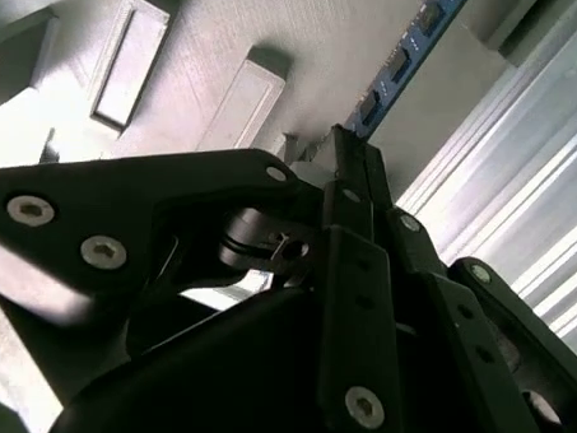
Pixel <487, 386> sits 78 millimetres from the camera.
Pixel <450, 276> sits 122 millimetres from the camera.
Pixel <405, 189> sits 227 millimetres from the camera.
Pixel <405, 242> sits 120 millimetres from the camera.
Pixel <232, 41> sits 193 millimetres from the camera.
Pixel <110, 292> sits 72 millimetres from the camera.
